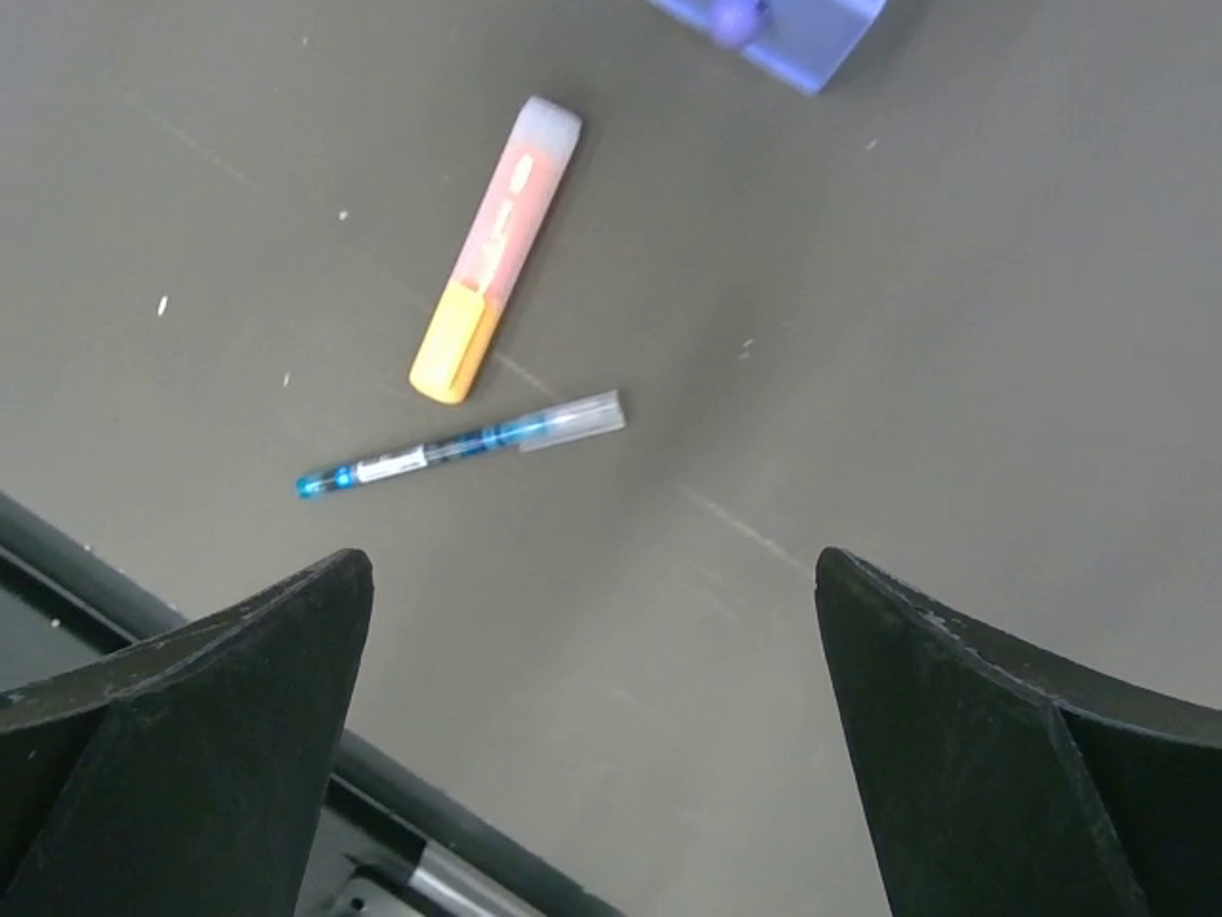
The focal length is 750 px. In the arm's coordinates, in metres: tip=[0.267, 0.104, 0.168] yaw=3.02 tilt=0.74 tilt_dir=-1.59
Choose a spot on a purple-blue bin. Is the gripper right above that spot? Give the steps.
Purple-blue bin: at (799, 39)
Spot straight below the gripper: (634, 463)
Error right in the image ≈ 0.053 m
Error up in the image ≈ 0.143 m
Image right, in the arm's axes = (cos(yaw), sin(yaw)) = (cos(3.02), sin(3.02)) = (-0.993, 0.121)
Image up, in the arm's axes = (-sin(yaw), cos(yaw)) = (-0.121, -0.993)
Move = error right × image right + error up × image up = 0.053 × (-0.993, 0.121) + 0.143 × (-0.121, -0.993) = (-0.070, -0.136) m
Target = tip + move = (0.267, 0.104) + (-0.070, -0.136) = (0.197, -0.032) m
Length of the move = √((-0.070)² + (-0.136)²) = 0.153 m
Lined up (within 0.02 m)? 0.153 ≥ 0.02, so no
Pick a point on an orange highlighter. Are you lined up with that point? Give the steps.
Orange highlighter: at (545, 132)
Spot straight below the gripper: (634, 463)
Error right in the image ≈ -0.033 m
Error up in the image ≈ 0.124 m
Image right, in the arm's axes = (cos(yaw), sin(yaw)) = (cos(3.02), sin(3.02)) = (-0.993, 0.121)
Image up, in the arm's axes = (-sin(yaw), cos(yaw)) = (-0.121, -0.993)
Move = error right × image right + error up × image up = -0.033 × (-0.993, 0.121) + 0.124 × (-0.121, -0.993) = (0.018, -0.127) m
Target = tip + move = (0.267, 0.104) + (0.018, -0.127) = (0.285, -0.023) m
Length of the move = √(0.018² + (-0.127)²) = 0.128 m
Lined up (within 0.02 m)? 0.128 ≥ 0.02, so no
